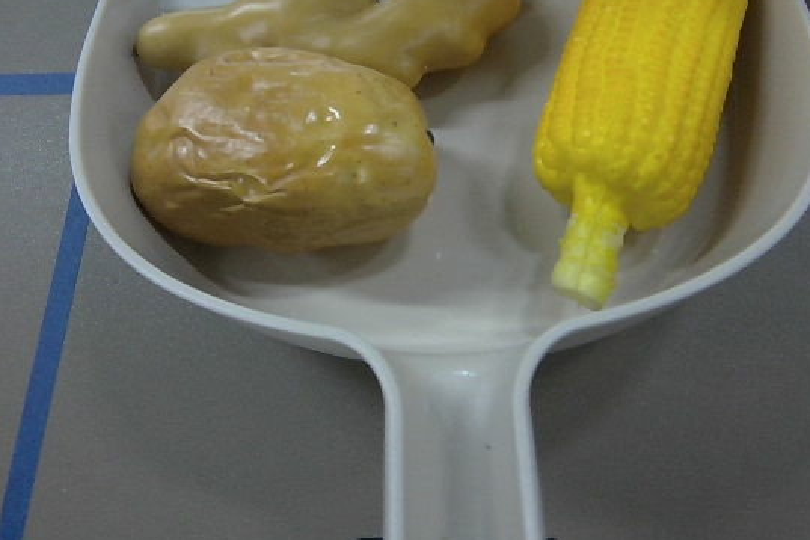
Question: To grasp the potato at pixel [282, 150], what opening width is needed?
(a) 0.057 metres
(b) 0.096 metres
Answer: a

Question: How long is the potato at pixel [282, 150] from one end to the other?
(a) 0.164 metres
(b) 0.085 metres
Answer: b

Question: Quick one: depth of the potato at pixel [282, 150]?
(a) 0.102 metres
(b) 0.185 metres
Answer: b

